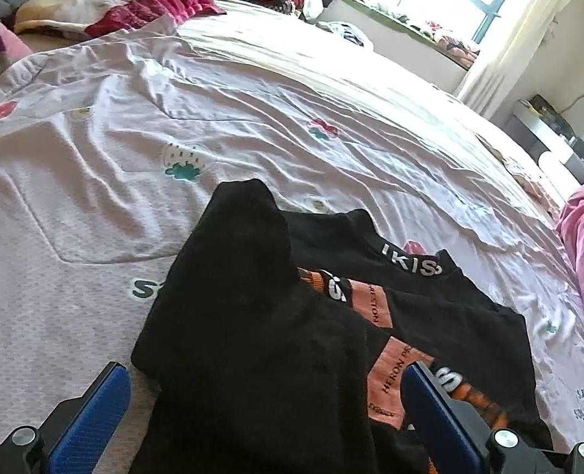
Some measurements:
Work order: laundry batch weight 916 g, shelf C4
What's the depth to the spot at (314, 318)? Roughly is fine.
230 mm
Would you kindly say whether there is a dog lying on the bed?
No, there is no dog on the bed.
Which is closest to the camera between the black sweatshirt at (263, 419) and the floral bedsheet at (15, 198)?
the black sweatshirt
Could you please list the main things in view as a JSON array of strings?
["black garment with a printed design", "pale patterned bed sheet", "dark gripper fingers", "dark red fabric"]
Quick one: depth of the spot at (142, 49)? Roughly is fine.
482 mm
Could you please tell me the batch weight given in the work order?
916 g
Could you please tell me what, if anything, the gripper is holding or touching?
The gripper doesn't appear to be holding anything, though its fingers are close to the dark garment.
